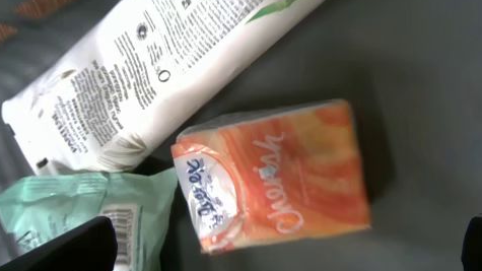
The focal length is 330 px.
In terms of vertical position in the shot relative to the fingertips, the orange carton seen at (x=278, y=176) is further up.
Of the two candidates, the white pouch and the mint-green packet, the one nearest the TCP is the white pouch.
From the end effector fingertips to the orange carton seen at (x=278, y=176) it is 39 mm.
